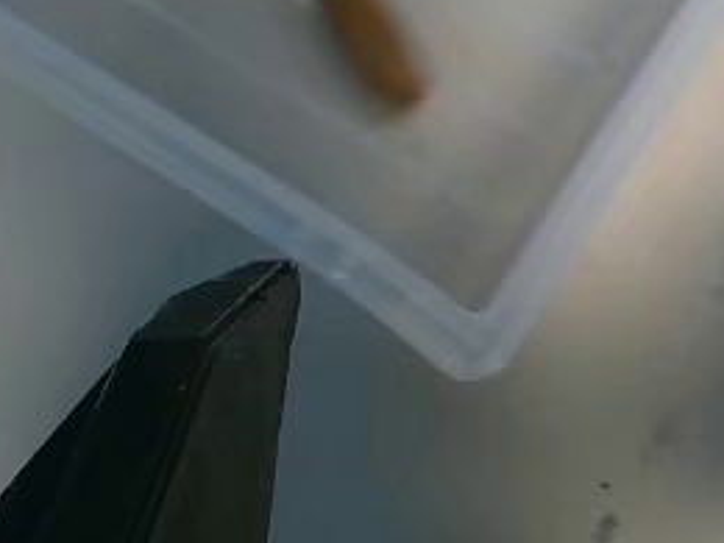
The medicine located at column 374, row 43 lies at a distance from the surface at column 162, row 96 of about 3.4 cm.
In camera coordinates, the surface at column 519, row 12 has a depth of 16.6 cm.
From the lens, the medicine located at column 374, row 43 is about 16.4 cm away.
From the viewpoint of this photo, the surface at column 488, row 299 is 15.6 cm away.
Between the surface at column 502, row 424 and the surface at column 26, row 87, the nearer to the camera turns out to be the surface at column 502, row 424.
The 3D distance between the surface at column 26, row 87 and the surface at column 569, row 424 comes to 9.8 cm.
In this image, the depth of the surface at column 162, row 96 is roughly 17.4 cm.
The range from the camera to the surface at column 569, row 424 is 15.2 cm.
